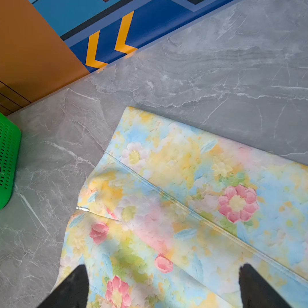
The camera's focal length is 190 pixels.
Measured only along the gripper's pointing direction, how far away from the fingertips is the pastel floral skirt located at (237, 220)?
A: 24.6 cm B: 6.3 cm C: 48.5 cm D: 12.5 cm
D
Compute the lateral displacement of the pastel floral skirt located at (237, 220) from the center of the fingertips.
A: 9.6 cm to the right B: 9.6 cm to the left
A
